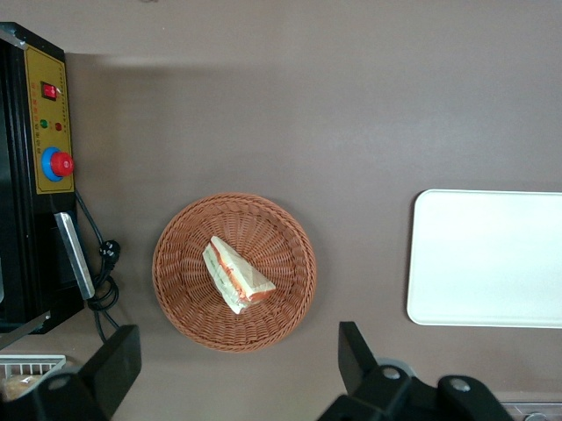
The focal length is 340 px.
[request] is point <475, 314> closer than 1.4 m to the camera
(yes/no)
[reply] yes
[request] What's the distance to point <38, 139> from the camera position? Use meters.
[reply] ~0.546 m
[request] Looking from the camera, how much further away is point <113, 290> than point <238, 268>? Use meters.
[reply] ~0.103 m
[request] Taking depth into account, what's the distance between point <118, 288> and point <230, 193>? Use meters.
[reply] ~0.308 m
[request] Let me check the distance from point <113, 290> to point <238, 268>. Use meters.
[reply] ~0.286 m
